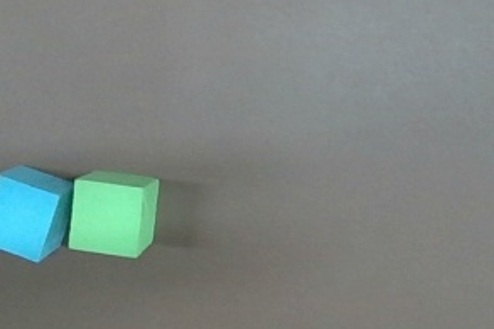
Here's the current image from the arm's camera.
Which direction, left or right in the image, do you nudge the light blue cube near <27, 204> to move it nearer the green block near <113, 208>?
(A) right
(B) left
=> (A)
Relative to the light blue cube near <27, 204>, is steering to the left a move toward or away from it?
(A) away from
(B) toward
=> (B)
